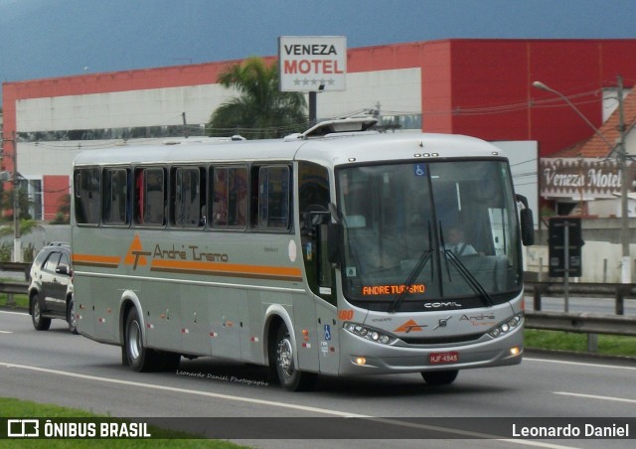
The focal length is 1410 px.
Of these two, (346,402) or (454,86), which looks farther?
(454,86)

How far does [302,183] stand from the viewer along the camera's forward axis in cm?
1608

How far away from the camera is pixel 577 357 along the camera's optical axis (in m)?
20.7

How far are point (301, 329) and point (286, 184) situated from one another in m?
1.73

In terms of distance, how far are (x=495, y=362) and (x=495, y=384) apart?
134 centimetres

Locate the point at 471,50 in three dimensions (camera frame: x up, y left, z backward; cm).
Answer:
(870, -766, -7019)

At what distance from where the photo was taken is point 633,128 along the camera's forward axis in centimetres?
6669

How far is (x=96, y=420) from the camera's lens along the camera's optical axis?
12961 millimetres

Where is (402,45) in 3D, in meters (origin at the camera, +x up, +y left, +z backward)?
(9.23, -4.37, -72.44)

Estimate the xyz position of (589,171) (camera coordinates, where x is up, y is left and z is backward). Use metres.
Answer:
(2.44, -12.50, -64.69)

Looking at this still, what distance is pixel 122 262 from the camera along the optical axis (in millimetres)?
20438

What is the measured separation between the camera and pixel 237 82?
67312 mm

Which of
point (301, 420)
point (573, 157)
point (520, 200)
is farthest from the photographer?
point (573, 157)

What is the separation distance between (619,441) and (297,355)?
17.0 feet

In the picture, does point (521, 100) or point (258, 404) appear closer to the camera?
point (258, 404)

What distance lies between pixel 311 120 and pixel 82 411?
3949 centimetres

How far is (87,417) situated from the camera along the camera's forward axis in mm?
13195

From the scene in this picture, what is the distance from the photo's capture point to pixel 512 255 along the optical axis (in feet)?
51.4

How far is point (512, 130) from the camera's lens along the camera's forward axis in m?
71.1

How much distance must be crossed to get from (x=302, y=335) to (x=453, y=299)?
6.15 feet

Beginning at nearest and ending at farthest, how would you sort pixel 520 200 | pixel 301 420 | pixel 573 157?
pixel 301 420 < pixel 520 200 < pixel 573 157

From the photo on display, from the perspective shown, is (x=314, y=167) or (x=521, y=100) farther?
(x=521, y=100)

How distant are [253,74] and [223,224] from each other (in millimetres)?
49670
